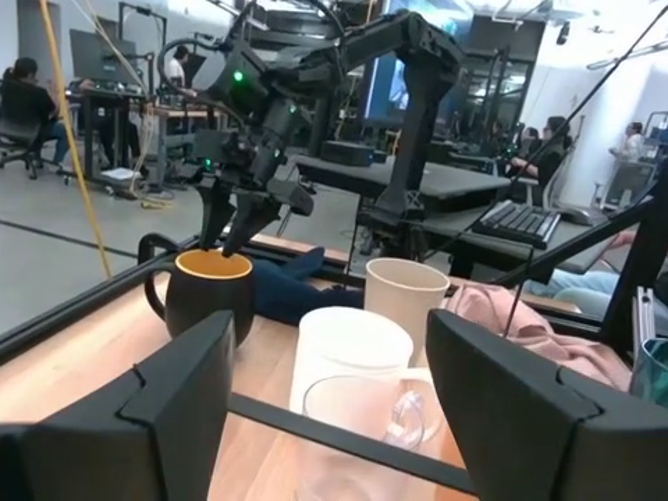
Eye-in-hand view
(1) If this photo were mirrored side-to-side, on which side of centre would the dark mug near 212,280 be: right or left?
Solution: right
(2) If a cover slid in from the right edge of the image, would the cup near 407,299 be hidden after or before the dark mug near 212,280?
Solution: before
